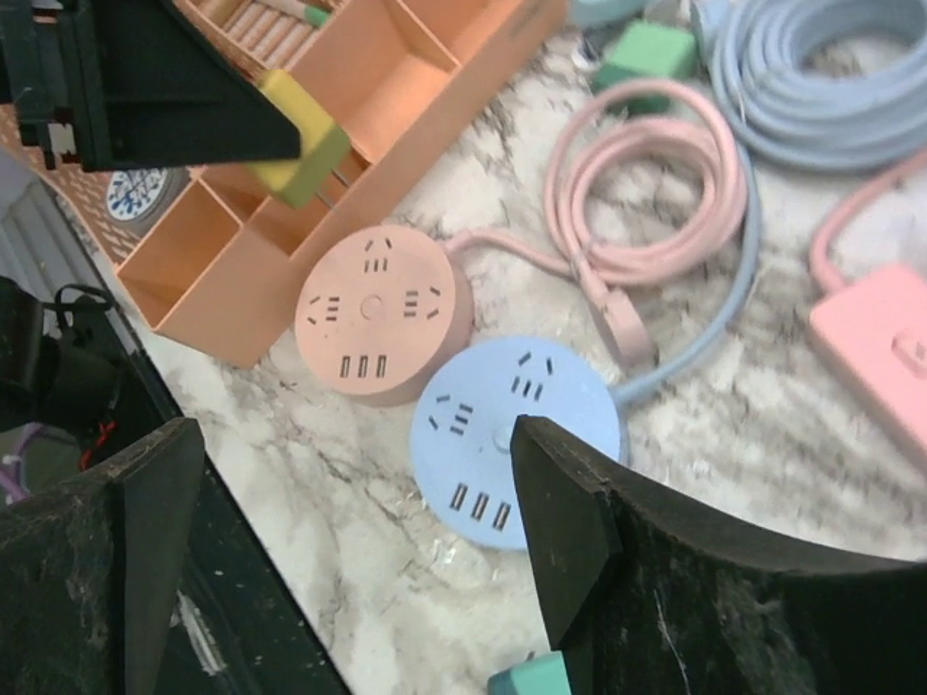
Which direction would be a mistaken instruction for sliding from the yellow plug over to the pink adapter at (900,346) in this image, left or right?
Left
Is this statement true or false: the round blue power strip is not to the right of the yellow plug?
False
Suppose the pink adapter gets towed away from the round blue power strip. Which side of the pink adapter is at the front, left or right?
Right
